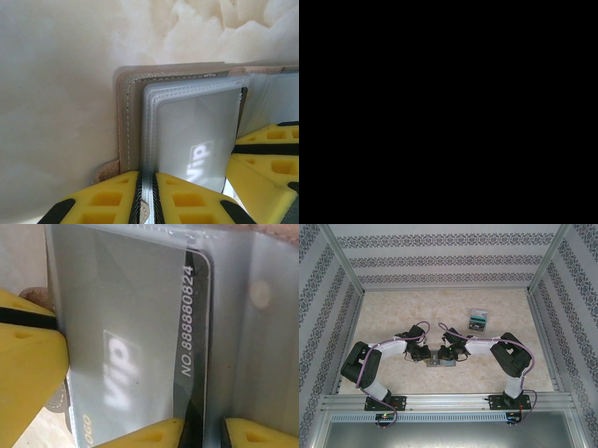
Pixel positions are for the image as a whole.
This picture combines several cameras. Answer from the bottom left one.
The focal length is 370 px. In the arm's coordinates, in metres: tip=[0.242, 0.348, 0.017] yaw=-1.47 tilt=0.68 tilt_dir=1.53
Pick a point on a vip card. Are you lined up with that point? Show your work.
Vip card: pixel (192, 314)
Spot straight below the gripper: (205, 435)
Offset right in the picture ≈ -0.002 m
Offset up in the picture ≈ 0.034 m
Picture right, in the arm's axes = (cos(yaw), sin(yaw)) = (cos(-1.47), sin(-1.47)) = (0.101, -0.995)
Picture up, in the arm's axes = (-sin(yaw), cos(yaw)) = (0.995, 0.101)
Move = offset right × picture right + offset up × picture up = -0.002 × (0.101, -0.995) + 0.034 × (0.995, 0.101) = (0.034, 0.005) m
New position = tip + move = (0.242, 0.348) + (0.034, 0.005) = (0.276, 0.353) m
Distance to move = √(0.034² + 0.005²) = 0.034 m
Lined up (within 0.02 m)? 0.034 ≥ 0.02, so no
